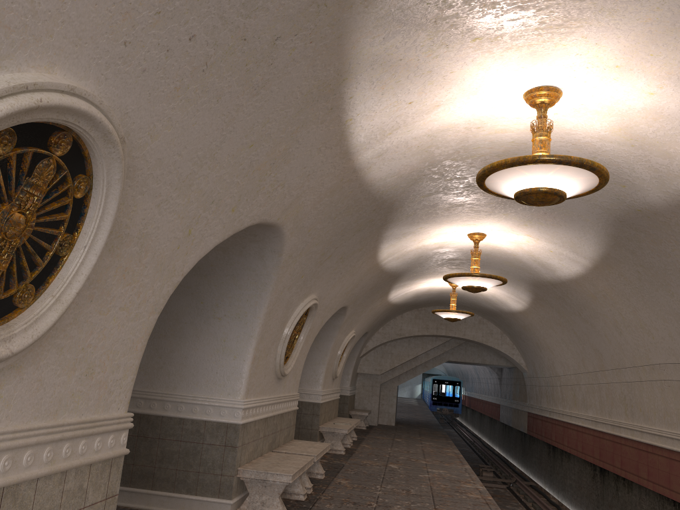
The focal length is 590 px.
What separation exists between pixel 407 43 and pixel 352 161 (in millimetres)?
1568

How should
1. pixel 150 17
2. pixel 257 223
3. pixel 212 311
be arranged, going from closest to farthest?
pixel 150 17 < pixel 257 223 < pixel 212 311

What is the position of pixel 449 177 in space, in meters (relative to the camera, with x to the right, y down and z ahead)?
(1.26, -0.89, 6.77)

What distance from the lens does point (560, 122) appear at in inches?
209

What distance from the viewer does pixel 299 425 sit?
12.2m

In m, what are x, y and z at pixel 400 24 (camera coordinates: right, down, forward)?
(0.37, -1.42, 3.63)

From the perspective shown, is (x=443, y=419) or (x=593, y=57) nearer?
(x=593, y=57)

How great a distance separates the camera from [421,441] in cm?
1614

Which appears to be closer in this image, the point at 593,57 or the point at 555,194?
the point at 593,57

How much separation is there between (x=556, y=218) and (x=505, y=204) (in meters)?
0.70

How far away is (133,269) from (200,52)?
52.3 inches

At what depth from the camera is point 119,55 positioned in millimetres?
2442

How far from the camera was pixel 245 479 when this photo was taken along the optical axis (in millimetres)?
6369

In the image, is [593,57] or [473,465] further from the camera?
[473,465]

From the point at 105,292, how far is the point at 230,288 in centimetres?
313

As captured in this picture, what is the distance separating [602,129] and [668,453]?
5.73m

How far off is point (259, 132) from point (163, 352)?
371 cm

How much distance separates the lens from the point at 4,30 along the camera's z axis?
195cm

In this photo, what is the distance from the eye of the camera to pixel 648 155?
5.40 metres

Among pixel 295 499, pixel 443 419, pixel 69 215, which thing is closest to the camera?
pixel 69 215

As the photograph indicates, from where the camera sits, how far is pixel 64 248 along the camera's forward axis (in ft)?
8.95

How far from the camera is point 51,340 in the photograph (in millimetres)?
2876

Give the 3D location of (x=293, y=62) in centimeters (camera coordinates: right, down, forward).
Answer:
(-27, -112, 343)
